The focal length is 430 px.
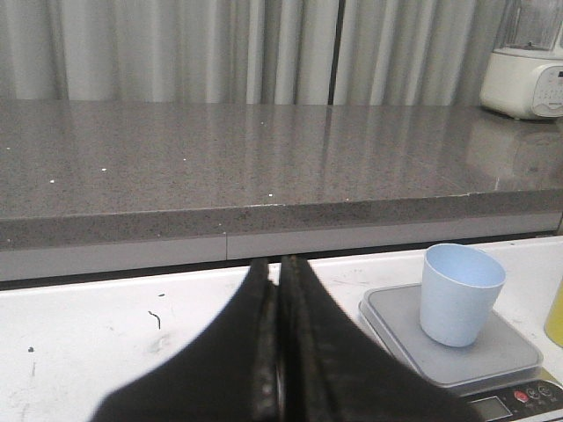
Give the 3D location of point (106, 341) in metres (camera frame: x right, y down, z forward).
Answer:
(-0.187, 0.160, 0.463)

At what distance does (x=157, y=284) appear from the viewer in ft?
1.84

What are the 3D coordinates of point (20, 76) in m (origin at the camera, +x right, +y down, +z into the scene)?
(-0.609, -0.267, 1.013)

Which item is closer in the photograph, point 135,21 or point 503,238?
point 503,238

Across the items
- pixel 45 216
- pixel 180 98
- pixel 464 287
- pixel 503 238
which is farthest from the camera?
pixel 180 98

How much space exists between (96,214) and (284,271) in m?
0.47

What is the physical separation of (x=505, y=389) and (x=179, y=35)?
1.01 meters

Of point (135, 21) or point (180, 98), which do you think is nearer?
point (135, 21)

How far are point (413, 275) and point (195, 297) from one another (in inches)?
12.03

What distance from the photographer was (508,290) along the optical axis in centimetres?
60.1

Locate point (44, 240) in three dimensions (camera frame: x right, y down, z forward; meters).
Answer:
(-0.285, 0.059, 0.522)

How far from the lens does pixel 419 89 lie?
1309 millimetres

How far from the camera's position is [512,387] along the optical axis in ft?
1.37

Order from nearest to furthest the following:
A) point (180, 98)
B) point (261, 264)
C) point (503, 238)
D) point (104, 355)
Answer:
point (261, 264)
point (104, 355)
point (503, 238)
point (180, 98)

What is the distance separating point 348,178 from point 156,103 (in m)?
0.63

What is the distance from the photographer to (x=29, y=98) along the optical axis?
1042 mm

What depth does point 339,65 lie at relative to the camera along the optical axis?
1207 mm

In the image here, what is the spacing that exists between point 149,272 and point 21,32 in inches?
28.91

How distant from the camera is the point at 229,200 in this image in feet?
1.93

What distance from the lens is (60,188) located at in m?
0.58

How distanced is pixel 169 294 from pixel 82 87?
72.9 cm

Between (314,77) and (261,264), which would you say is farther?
(314,77)

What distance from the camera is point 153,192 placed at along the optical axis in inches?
23.30
